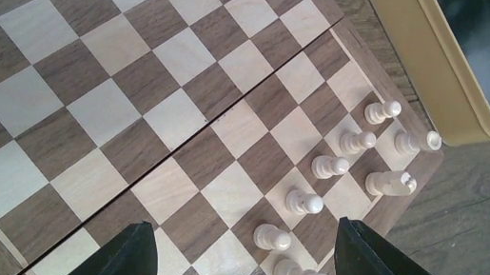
Question: Which way is the checked wooden board seen at (167, 88) from the gripper, left or right? Tell me briefly.
Answer: From what I can see, left.

Question: What forward advance puts the fingertips level with the checked wooden board seen at (167, 88)? Answer in centimetres. Tell me briefly.
Answer: 14.6 cm or so.

